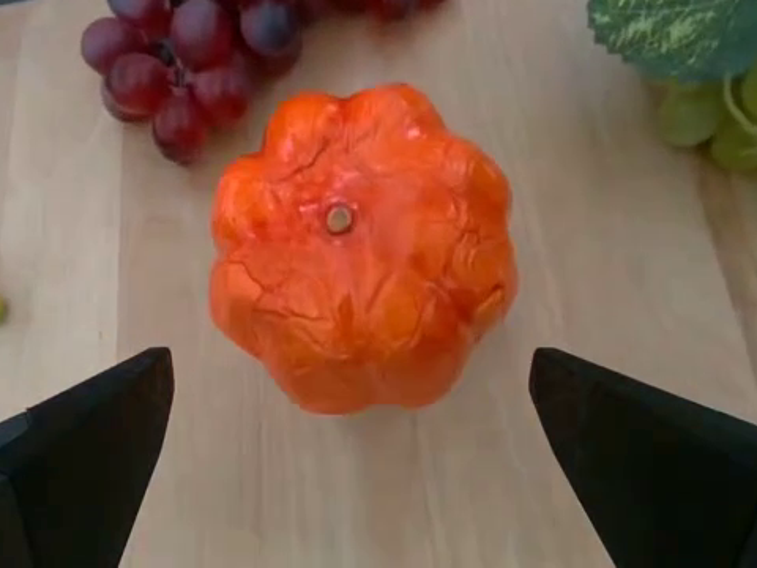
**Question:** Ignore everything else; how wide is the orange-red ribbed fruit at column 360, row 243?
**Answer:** 67mm

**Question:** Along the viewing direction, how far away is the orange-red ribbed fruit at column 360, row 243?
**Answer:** 106mm

